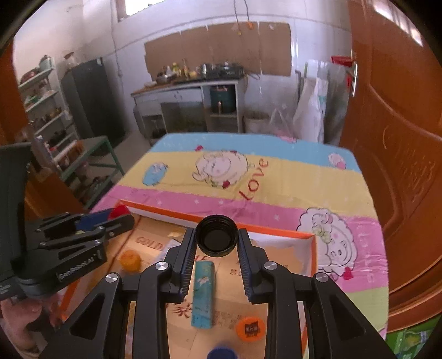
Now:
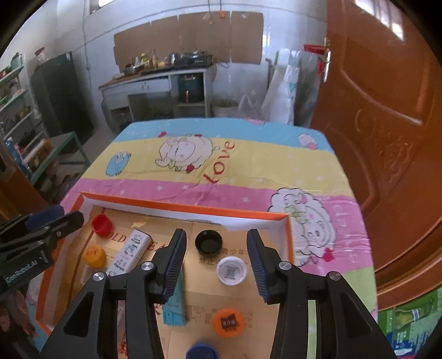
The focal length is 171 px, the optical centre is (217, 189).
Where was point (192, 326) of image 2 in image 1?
[216, 330]
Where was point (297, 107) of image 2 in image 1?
[327, 121]
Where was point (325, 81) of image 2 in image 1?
[353, 95]
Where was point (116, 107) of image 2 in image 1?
[148, 114]
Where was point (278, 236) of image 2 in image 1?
[304, 254]
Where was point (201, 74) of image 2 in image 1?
[233, 85]
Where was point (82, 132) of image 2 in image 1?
[114, 137]
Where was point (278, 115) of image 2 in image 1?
[308, 129]
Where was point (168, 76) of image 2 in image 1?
[201, 87]
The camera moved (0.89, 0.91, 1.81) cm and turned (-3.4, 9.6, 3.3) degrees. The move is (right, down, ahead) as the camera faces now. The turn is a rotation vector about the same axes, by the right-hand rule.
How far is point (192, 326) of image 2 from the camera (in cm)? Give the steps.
In image 1: (216, 330)
Lens distortion: too large to triangulate
Depth ≈ 12.5 cm
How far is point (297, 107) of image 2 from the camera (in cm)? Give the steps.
In image 1: (327, 121)
Lens distortion: too large to triangulate
Depth ≈ 128.3 cm
